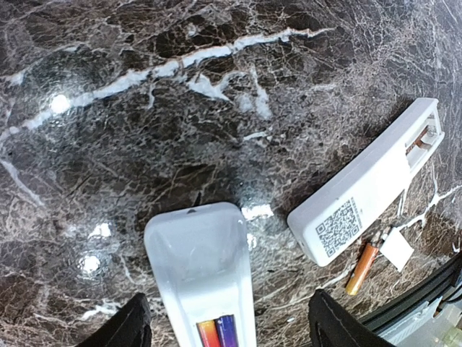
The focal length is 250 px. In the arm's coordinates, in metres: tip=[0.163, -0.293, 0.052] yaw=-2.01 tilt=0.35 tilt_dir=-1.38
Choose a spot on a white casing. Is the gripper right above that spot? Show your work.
White casing: pixel (336, 215)
Going straight down, the gripper lands at: (217, 277)
Offset right in the picture ≈ 0.065 m
Offset up in the picture ≈ 0.025 m
Picture right, in the arm's axes = (cos(yaw), sin(yaw)) = (cos(-2.01), sin(-2.01)) = (-0.425, -0.905)
Picture up, in the arm's axes = (-sin(yaw), cos(yaw)) = (0.905, -0.425)
Move = offset right × picture right + offset up × picture up = 0.065 × (-0.425, -0.905) + 0.025 × (0.905, -0.425) = (-0.005, -0.069) m
New position = tip + move = (0.163, -0.293) + (-0.005, -0.069) = (0.158, -0.362) m
Distance to move = √((-0.005)² + (-0.069)²) = 0.069 m
Lined up (within 0.02 m)? 0.069 ≥ 0.02, so no
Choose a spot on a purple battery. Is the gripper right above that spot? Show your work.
Purple battery: pixel (225, 323)
Going straight down, the gripper lands at: (217, 277)
Offset right in the picture ≈ 0.004 m
Offset up in the picture ≈ -0.034 m
Picture right, in the arm's axes = (cos(yaw), sin(yaw)) = (cos(-2.01), sin(-2.01)) = (-0.425, -0.905)
Picture up, in the arm's axes = (-sin(yaw), cos(yaw)) = (0.905, -0.425)
Move = offset right × picture right + offset up × picture up = 0.004 × (-0.425, -0.905) + (-0.034) × (0.905, -0.425) = (-0.032, 0.011) m
New position = tip + move = (0.163, -0.293) + (-0.032, 0.011) = (0.131, -0.282) m
Distance to move = √((-0.032)² + 0.011²) = 0.034 m
Lined up (within 0.02 m)? 0.034 ≥ 0.02, so no
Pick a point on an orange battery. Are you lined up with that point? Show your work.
Orange battery: pixel (371, 251)
Going straight down, the gripper lands at: (217, 277)
Offset right in the picture ≈ 0.120 m
Offset up in the picture ≈ -0.019 m, after correcting for the viewing angle (in raw pixels, the point is above the landing spot)
Picture right, in the arm's axes = (cos(yaw), sin(yaw)) = (cos(-2.01), sin(-2.01)) = (-0.425, -0.905)
Picture up, in the arm's axes = (-sin(yaw), cos(yaw)) = (0.905, -0.425)
Move = offset right × picture right + offset up × picture up = 0.120 × (-0.425, -0.905) + (-0.019) × (0.905, -0.425) = (-0.068, -0.101) m
New position = tip + move = (0.163, -0.293) + (-0.068, -0.101) = (0.095, -0.394) m
Distance to move = √((-0.068)² + (-0.101)²) = 0.122 m
Lined up (within 0.02 m)? 0.122 ≥ 0.02, so no
